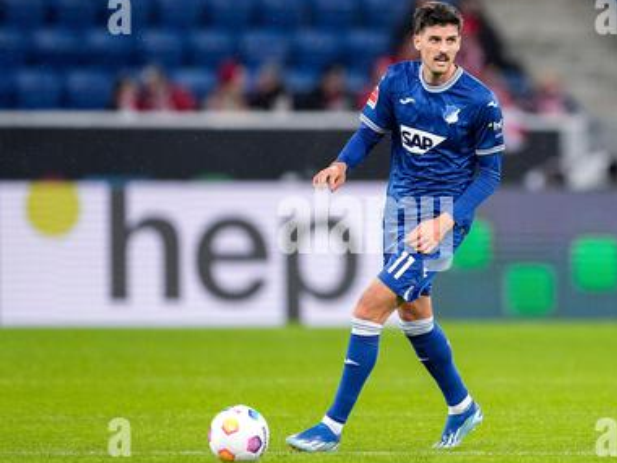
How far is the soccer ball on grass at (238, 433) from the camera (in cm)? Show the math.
Endpoints: (208, 433), (269, 433)
Real span ≈ 27.8 cm
Span in the image = 269 − 208 = 61 px
Focal length ≈ 1750 px
Distance from the camera = focal length × real span / span in the image = 1750 × 27.8 / 61 = 797.5 cm
